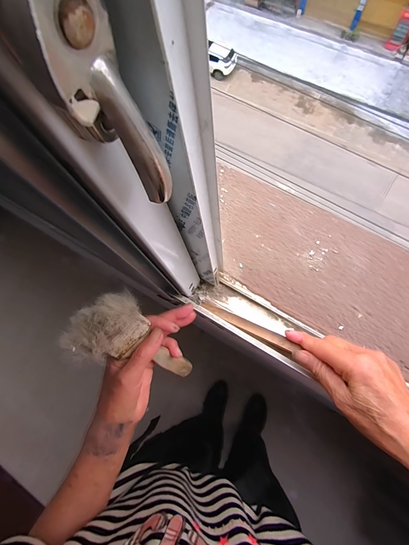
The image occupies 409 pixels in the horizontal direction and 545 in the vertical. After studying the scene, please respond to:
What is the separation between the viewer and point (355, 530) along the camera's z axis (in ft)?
3.581

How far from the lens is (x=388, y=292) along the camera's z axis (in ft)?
1.089

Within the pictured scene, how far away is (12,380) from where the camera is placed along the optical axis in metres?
1.547

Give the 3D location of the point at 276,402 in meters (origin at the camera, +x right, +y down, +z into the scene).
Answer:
(0.383, 0.692, 1.460)

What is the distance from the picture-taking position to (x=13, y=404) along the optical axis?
1.493 metres

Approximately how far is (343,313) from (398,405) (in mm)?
121

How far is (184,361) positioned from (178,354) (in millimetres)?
40

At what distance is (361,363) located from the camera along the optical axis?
0.766ft

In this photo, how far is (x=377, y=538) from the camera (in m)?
1.029

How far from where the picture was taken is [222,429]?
1.133 metres

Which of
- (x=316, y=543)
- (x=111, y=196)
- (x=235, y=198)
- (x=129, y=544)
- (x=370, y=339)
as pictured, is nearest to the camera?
(x=111, y=196)

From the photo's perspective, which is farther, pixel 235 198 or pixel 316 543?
pixel 316 543

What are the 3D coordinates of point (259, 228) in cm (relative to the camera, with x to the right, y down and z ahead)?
(7.3, -5.9, 36.6)

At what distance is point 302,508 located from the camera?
124.1cm

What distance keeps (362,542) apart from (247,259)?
4.577 feet

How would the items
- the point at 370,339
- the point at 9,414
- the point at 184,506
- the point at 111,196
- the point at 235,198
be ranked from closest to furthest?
the point at 111,196 < the point at 184,506 < the point at 370,339 < the point at 235,198 < the point at 9,414

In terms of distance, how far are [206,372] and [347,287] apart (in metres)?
1.035

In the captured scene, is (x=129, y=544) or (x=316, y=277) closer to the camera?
(x=129, y=544)

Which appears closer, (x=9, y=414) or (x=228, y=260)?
(x=228, y=260)

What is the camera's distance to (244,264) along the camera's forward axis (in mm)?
351

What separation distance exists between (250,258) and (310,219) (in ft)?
0.320

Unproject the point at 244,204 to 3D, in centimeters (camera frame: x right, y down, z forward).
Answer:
(5.5, -9.3, 37.7)

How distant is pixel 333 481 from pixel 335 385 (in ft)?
4.379
